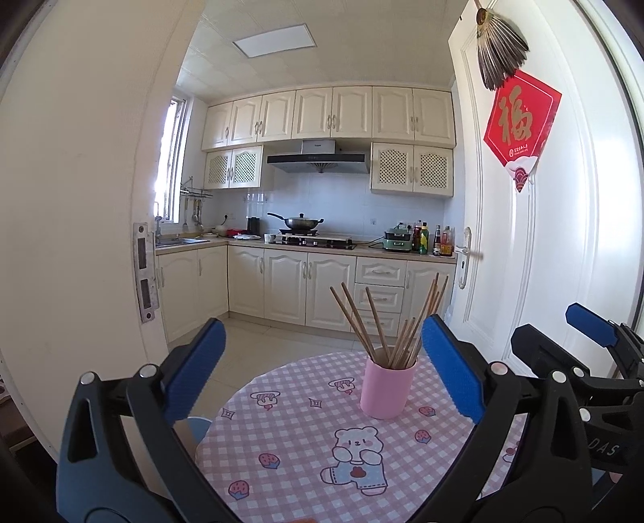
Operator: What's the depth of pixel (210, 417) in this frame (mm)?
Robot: 968
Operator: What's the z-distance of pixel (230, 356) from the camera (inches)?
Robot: 63.1
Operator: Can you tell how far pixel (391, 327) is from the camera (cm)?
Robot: 194.4
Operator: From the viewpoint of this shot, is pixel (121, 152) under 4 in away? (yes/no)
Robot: No.
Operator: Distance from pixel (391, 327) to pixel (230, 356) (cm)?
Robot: 130.3
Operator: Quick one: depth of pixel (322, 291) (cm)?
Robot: 205.3
